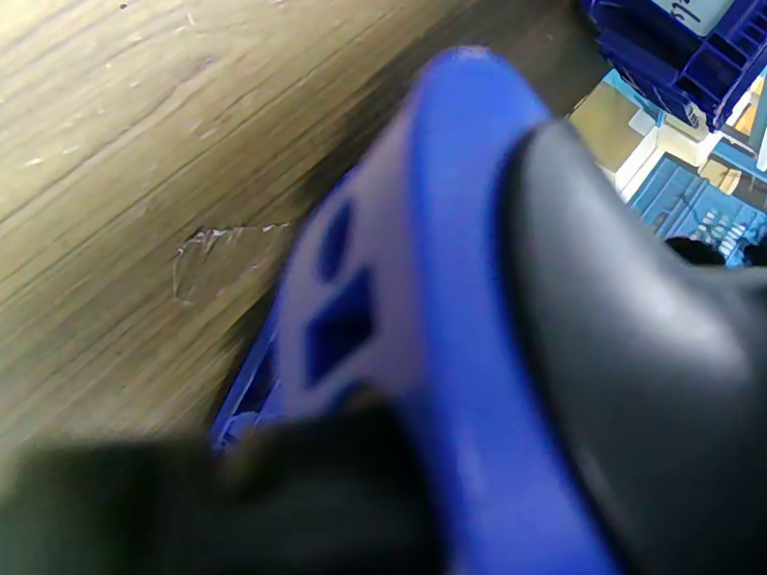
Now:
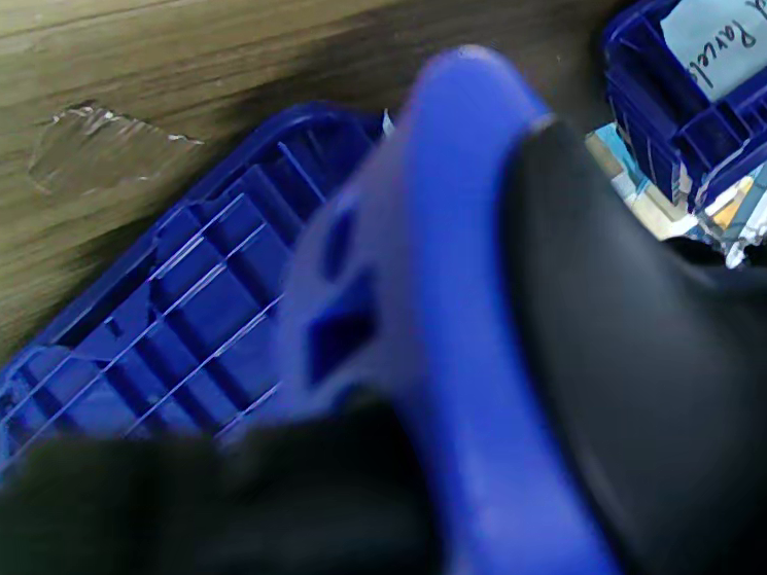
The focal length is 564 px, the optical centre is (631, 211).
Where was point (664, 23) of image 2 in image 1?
out of view
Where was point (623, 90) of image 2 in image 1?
[616, 52]
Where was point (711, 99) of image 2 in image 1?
[701, 34]
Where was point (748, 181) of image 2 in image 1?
[759, 81]
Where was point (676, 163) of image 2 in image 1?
[685, 102]
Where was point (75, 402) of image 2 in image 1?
hidden
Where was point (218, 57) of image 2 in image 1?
[278, 157]
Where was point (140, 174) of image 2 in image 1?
[249, 265]
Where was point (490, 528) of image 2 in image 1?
on the gripper
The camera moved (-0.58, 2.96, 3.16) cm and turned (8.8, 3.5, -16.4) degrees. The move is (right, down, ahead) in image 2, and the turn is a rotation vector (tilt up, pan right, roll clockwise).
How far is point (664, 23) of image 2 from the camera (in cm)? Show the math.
Match in image 1: out of view, so can't triangulate
Depth ≈ 42.0 cm
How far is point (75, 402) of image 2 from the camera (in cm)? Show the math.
Match in image 1: hidden, so can't triangulate
Depth ≈ 26.2 cm
